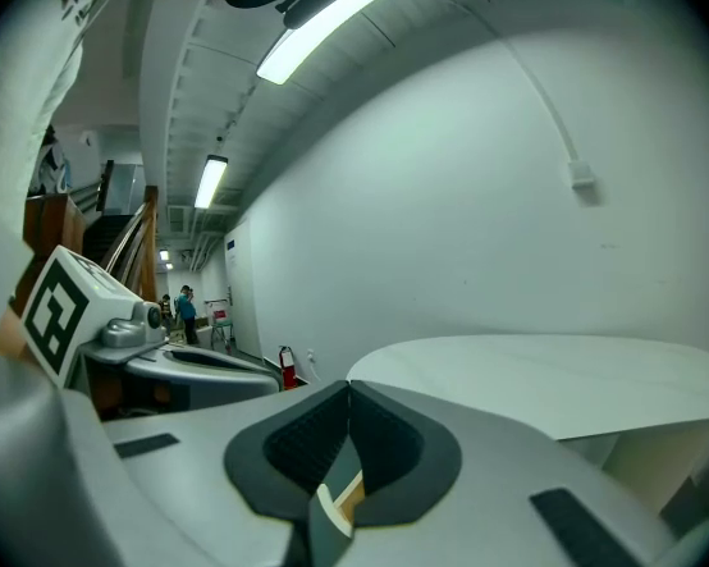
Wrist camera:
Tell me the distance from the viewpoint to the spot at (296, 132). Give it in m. That's 1.585 m.
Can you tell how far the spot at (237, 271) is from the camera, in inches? Around 112.2 in.
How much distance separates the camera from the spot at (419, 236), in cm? Estimated at 90.8 cm.
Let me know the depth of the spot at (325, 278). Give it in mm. I'd say 1408 mm.
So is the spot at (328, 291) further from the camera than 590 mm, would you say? Yep.
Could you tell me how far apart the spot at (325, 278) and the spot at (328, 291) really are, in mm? About 96 mm.
